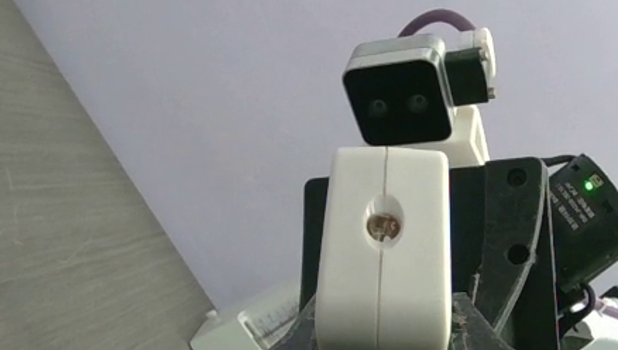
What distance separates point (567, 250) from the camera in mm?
287

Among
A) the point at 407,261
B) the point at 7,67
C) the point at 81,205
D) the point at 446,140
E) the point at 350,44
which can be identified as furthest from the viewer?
the point at 350,44

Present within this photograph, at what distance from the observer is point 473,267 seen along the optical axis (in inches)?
8.69

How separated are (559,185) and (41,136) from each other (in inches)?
24.45

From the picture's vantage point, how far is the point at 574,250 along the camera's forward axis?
28.6 centimetres

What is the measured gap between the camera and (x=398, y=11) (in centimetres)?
84.2

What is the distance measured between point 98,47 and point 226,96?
0.20m

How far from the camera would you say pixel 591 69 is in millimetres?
787

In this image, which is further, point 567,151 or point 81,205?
point 567,151

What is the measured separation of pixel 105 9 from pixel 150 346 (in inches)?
19.68

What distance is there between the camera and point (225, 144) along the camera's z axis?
886 millimetres

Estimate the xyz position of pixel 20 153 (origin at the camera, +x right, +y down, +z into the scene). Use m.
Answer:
(-0.295, -0.020, 0.691)

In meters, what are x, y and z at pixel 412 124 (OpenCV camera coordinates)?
(0.046, -0.022, 0.266)

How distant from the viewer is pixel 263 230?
87.3 centimetres

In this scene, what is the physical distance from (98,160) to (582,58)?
649 millimetres

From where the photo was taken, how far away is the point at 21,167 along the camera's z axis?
0.68 metres

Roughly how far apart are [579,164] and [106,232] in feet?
1.90

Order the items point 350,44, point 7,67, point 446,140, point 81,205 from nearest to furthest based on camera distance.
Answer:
point 446,140 < point 81,205 < point 7,67 < point 350,44

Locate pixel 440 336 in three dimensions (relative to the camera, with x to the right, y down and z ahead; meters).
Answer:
(0.019, 0.023, 0.085)

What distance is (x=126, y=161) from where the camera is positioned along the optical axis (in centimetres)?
91.5

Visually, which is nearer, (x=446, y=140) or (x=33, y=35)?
(x=446, y=140)

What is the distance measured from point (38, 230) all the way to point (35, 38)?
36.4 centimetres

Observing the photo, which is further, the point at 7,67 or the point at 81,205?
the point at 7,67
